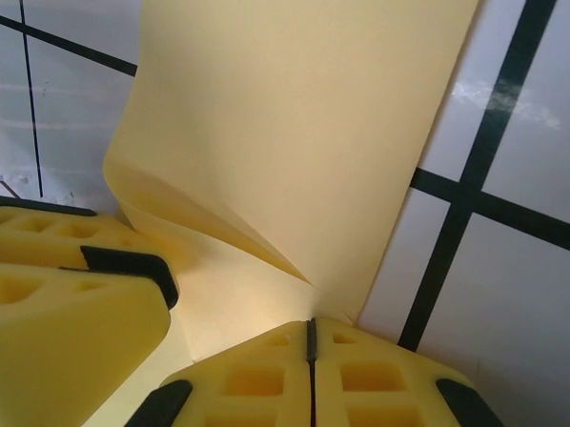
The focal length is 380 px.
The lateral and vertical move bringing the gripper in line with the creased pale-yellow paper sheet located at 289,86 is 0.6 cm left and 5.8 cm up.
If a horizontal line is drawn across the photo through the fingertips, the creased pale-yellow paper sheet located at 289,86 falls above it.
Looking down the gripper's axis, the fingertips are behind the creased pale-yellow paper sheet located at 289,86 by 1.8 cm.
